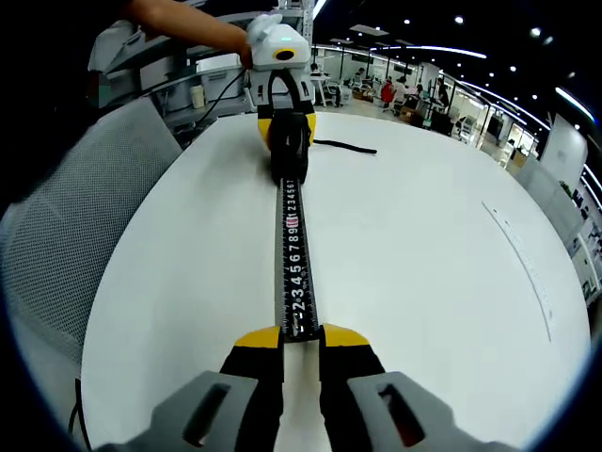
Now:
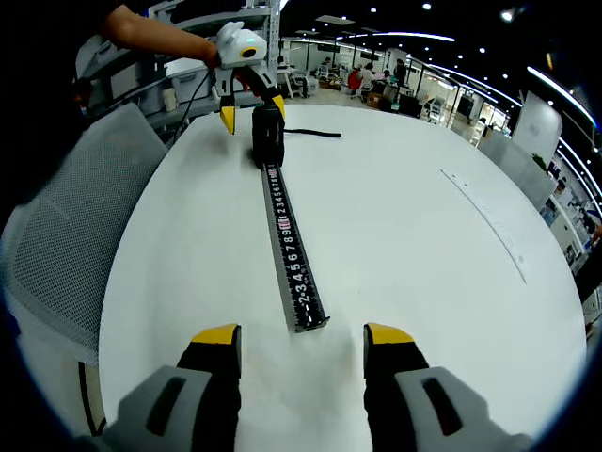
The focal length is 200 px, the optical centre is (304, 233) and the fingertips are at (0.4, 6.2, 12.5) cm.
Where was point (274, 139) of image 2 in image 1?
[296, 149]
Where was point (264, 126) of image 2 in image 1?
[284, 133]
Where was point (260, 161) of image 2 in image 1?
[277, 173]
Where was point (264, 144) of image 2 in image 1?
[284, 153]
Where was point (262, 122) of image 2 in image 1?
[283, 128]
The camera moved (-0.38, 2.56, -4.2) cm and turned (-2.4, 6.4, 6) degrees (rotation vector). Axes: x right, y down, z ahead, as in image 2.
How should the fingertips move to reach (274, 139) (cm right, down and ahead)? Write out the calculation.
In image 1: (296, 149)
Lens distortion: too large to triangulate
Depth ≈ 25.4 cm
Right of the camera ≈ -4.2 cm
Down from the camera ≈ -13.0 cm
Offset = (right, down, depth) − fingertips = (-4.2, -13.0, 25.4) − (0.4, 6.2, 12.5) = (-4.6, -19.2, 12.9) cm
If I closed now, would that point be between the fingertips? no
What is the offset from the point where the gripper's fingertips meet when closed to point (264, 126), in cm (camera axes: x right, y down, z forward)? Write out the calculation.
In image 1: (284, 133)
Lens distortion: too large to triangulate
Depth ≈ 24.4 cm
Right of the camera ≈ -5.5 cm
Down from the camera ≈ -14.8 cm
Offset = (right, down, depth) − fingertips = (-5.5, -14.8, 24.4) − (0.4, 6.2, 12.5) = (-5.9, -21.0, 11.9) cm
If I closed now, would that point be between the fingertips? no
